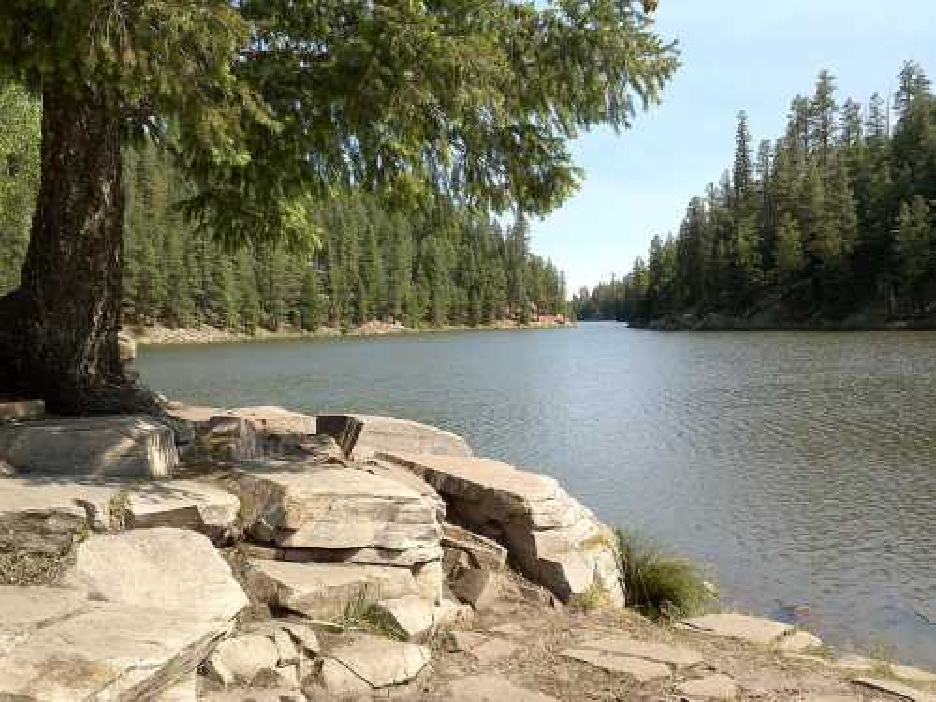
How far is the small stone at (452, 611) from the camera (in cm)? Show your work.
Opposite edges: (435, 612), (474, 612)
Physical size ≈ 31.6 cm
Size in the image = 474 − 435 = 39 px
Focal length ≈ 860 px
Distance from the camera = focal length × physical size / size in the image = 860 × 31.6 / 39 = 696.8 cm
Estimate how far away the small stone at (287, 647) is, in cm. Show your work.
Opposite edges: (282, 628), (289, 665)
Physical size ≈ 23.6 cm
Size in the image = √((289 − 282)² + (665 − 628)²) = 38 px
Distance from the camera = focal length × physical size / size in the image = 860 × 23.6 / 38 = 534.1 cm
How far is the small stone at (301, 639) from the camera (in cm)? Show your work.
Opposite edges: (286, 622), (319, 655)
Physical size ≈ 30.6 cm
Size in the image = √((319 − 286)² + (655 − 622)²) = 47 px
Distance from the camera = focal length × physical size / size in the image = 860 × 30.6 / 47 = 559.9 cm
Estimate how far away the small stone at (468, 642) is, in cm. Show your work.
Opposite edges: (444, 637), (487, 639)
Physical size ≈ 32.6 cm
Size in the image = √((487 − 444)² + (639 − 637)²) = 43 px
Distance from the camera = focal length × physical size / size in the image = 860 × 32.6 / 43 = 652.0 cm
